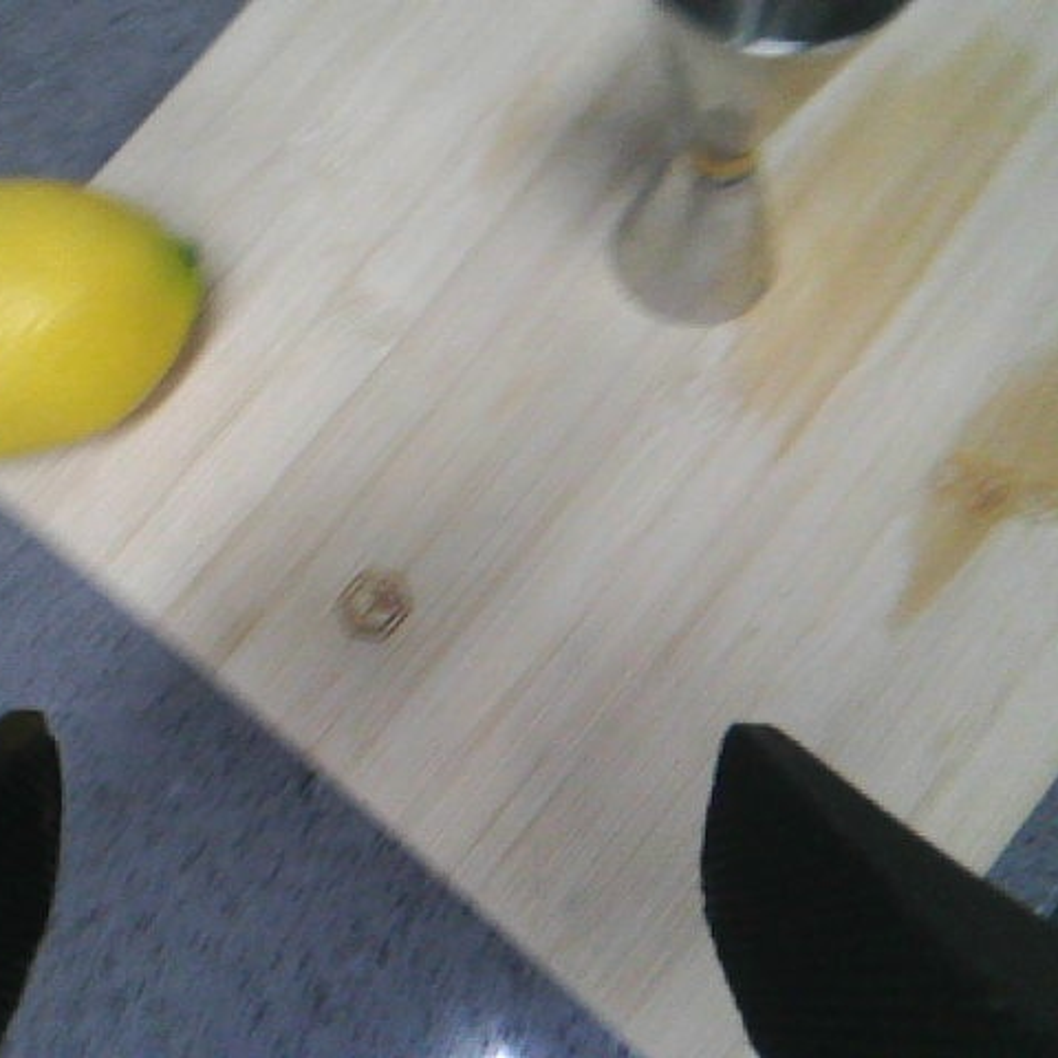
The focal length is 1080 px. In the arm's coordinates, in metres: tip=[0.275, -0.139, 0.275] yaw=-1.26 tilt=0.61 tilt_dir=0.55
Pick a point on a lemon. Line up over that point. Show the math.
Lemon: pixel (1, 318)
Going straight down, the gripper lands at: (469, 768)
Error right in the picture ≈ -0.097 m
Error up in the picture ≈ 0.091 m
Picture right, in the arm's axes = (cos(yaw), sin(yaw)) = (cos(-1.26), sin(-1.26)) = (0.306, -0.952)
Picture up, in the arm's axes = (-sin(yaw), cos(yaw)) = (0.952, 0.306)
Move = error right · picture right + error up · picture up = -0.097 · (0.306, -0.952) + 0.091 · (0.952, 0.306) = (0.057, 0.120) m
Goal = tip + move = (0.275, -0.139) + (0.057, 0.120) = (0.332, -0.019) m
Distance to move = √(0.057² + 0.120²) = 0.133 m
Lined up before the move (within 0.02 m)? 0.133 ≥ 0.02, so no
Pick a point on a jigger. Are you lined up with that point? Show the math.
Jigger: pixel (750, 60)
Going straight down, the gripper lands at: (469, 768)
Error right in the picture ≈ 0.052 m
Error up in the picture ≈ 0.118 m
Picture right, in the arm's axes = (cos(yaw), sin(yaw)) = (cos(-1.26), sin(-1.26)) = (0.306, -0.952)
Picture up, in the arm's axes = (-sin(yaw), cos(yaw)) = (0.952, 0.306)
Move = error right · picture right + error up · picture up = 0.052 · (0.306, -0.952) + 0.118 · (0.952, 0.306) = (0.128, -0.013) m
Goal = tip + move = (0.275, -0.139) + (0.128, -0.013) = (0.403, -0.152) m
Distance to move = √(0.128² + (-0.013)²) = 0.129 m
Lined up (within 0.02 m)? 0.129 ≥ 0.02, so no
